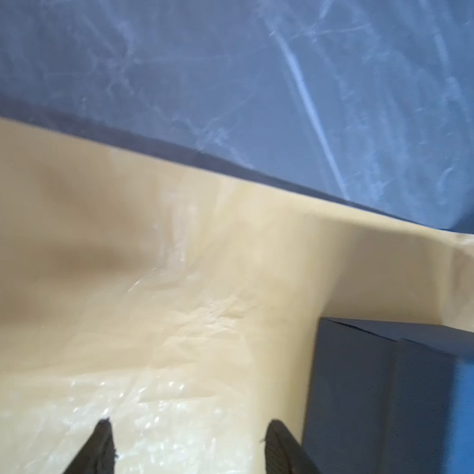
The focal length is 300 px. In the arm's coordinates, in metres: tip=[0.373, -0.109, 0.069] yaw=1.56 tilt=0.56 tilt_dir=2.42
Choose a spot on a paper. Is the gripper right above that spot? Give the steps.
Paper: pixel (50, 280)
Going straight down, the gripper lands at: (143, 372)
Gap right in the image ≈ -0.040 m
Gap up in the image ≈ 0.044 m
Image right, in the arm's axes = (cos(yaw), sin(yaw)) = (cos(1.56), sin(1.56)) = (0.011, 1.000)
Image up, in the arm's axes = (-sin(yaw), cos(yaw)) = (-1.000, 0.011)
Move = gap right × image right + gap up × image up = -0.040 × (0.011, 1.000) + 0.044 × (-1.000, 0.011) = (-0.044, -0.040) m
Goal = tip + move = (0.373, -0.109) + (-0.044, -0.040) = (0.329, -0.149) m
Length of the move = √((-0.044)² + (-0.040)²) = 0.059 m
Lined up (within 0.02 m)? 0.059 ≥ 0.02, so no
